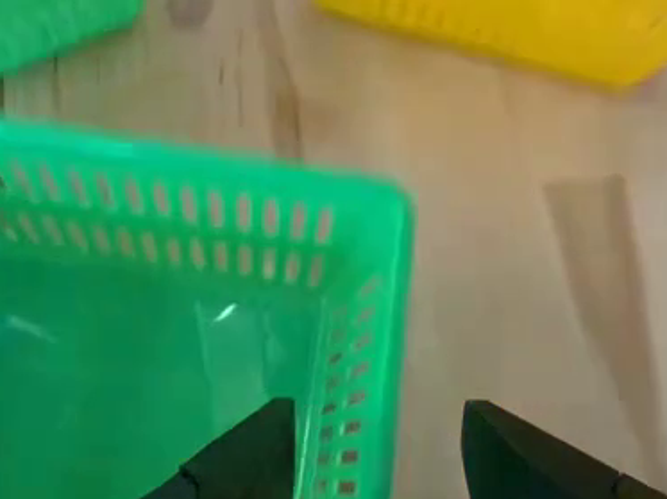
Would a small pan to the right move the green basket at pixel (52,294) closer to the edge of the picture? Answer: Yes.
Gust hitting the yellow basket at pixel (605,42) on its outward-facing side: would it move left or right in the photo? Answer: Left.
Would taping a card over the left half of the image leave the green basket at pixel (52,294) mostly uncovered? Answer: No.
